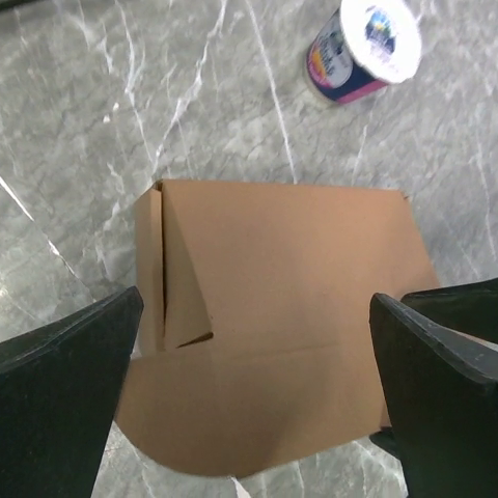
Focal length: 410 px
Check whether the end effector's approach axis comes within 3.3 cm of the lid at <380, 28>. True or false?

false

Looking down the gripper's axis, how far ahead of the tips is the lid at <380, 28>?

21.6 cm

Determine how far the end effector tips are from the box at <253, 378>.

3.3 cm

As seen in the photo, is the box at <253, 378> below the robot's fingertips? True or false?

true

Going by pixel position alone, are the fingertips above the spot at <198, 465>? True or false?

true

